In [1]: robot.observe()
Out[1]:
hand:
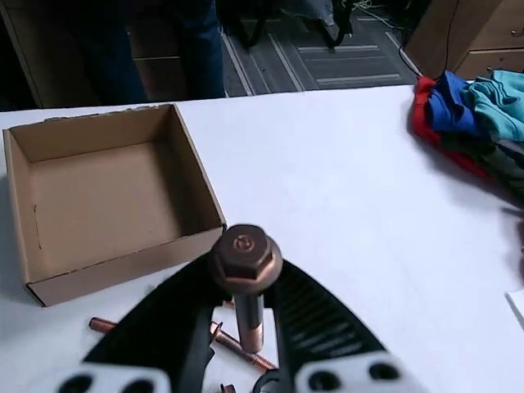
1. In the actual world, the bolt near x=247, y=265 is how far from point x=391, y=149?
~43.3 cm
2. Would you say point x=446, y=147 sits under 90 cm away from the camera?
yes
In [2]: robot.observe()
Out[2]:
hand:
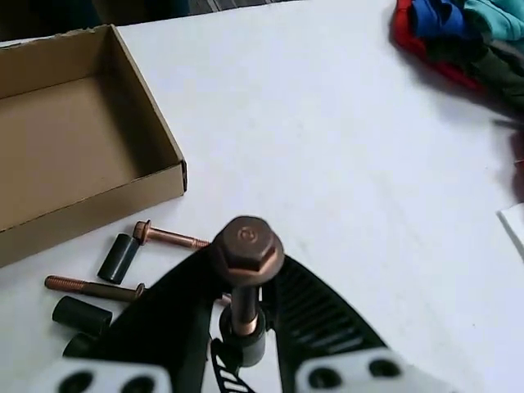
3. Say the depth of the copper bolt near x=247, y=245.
~10.7 cm
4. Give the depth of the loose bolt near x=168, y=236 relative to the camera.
~29.4 cm
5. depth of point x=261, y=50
~42.0 cm
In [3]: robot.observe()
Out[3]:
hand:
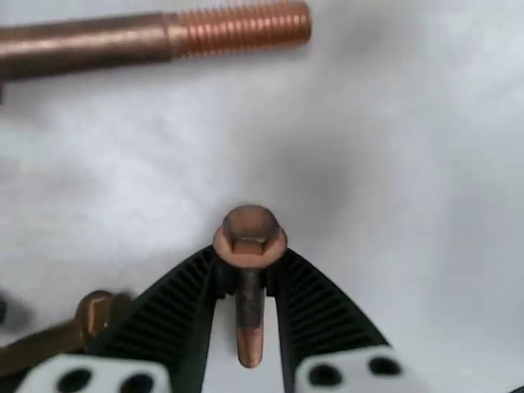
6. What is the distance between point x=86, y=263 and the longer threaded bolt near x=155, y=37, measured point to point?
~7.2 cm
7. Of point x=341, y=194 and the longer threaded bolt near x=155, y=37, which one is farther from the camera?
point x=341, y=194
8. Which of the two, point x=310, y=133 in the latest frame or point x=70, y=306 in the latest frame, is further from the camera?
point x=70, y=306 in the latest frame
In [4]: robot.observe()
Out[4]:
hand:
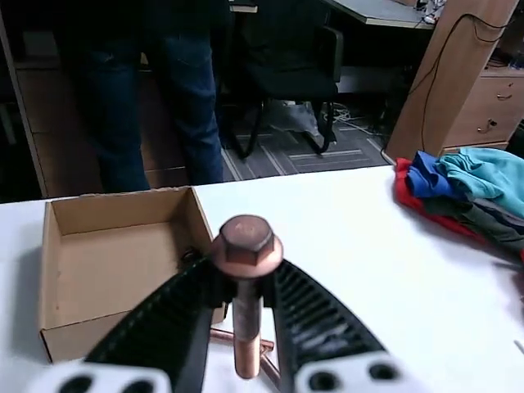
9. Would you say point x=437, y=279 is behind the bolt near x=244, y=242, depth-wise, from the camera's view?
yes
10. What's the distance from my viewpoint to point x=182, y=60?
~93.3 cm
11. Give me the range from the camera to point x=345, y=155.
~242.8 cm
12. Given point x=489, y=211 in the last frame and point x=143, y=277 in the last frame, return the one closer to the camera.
point x=143, y=277 in the last frame
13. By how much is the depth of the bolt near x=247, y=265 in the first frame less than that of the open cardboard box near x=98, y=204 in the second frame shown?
15.9 cm
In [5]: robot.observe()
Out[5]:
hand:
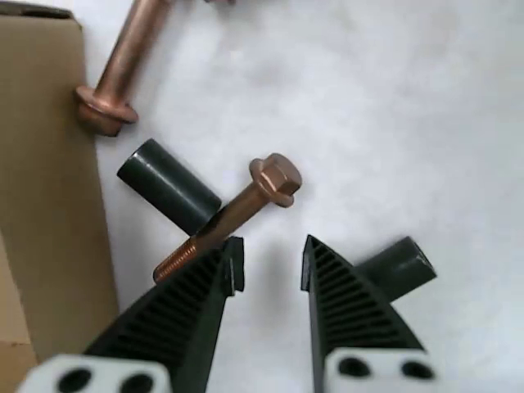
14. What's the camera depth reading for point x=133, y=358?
~8.1 cm
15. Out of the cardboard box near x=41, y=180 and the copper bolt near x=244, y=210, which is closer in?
the cardboard box
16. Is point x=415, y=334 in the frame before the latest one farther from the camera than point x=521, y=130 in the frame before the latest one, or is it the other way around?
point x=521, y=130 in the frame before the latest one
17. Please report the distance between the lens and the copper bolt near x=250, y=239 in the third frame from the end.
~10.4 cm
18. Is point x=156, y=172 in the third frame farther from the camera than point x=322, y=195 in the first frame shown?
no
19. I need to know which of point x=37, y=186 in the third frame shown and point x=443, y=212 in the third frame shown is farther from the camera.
point x=443, y=212 in the third frame shown
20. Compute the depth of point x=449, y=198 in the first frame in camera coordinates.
~46.1 cm
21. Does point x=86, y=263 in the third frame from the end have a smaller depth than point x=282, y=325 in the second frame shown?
no
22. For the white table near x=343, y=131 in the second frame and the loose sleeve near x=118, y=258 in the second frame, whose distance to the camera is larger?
the white table
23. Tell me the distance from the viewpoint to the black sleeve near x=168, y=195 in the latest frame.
~13.2 cm
